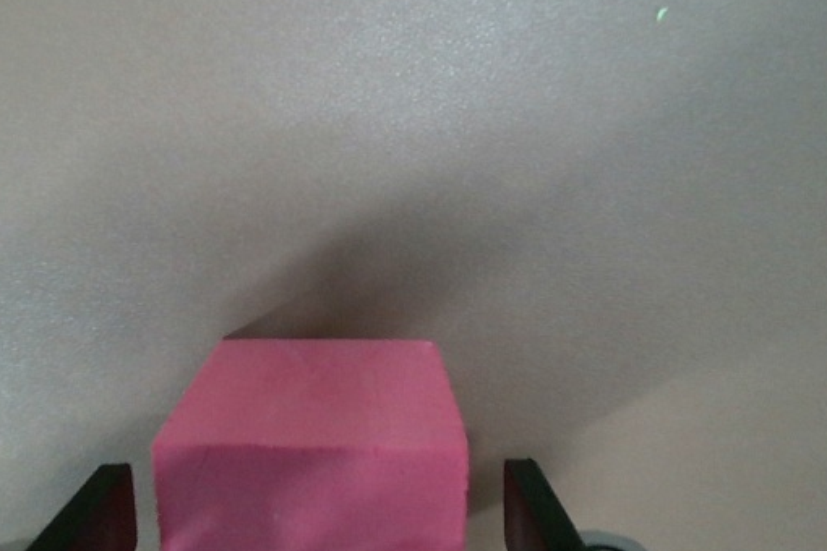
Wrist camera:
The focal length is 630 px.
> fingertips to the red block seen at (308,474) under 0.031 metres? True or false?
false
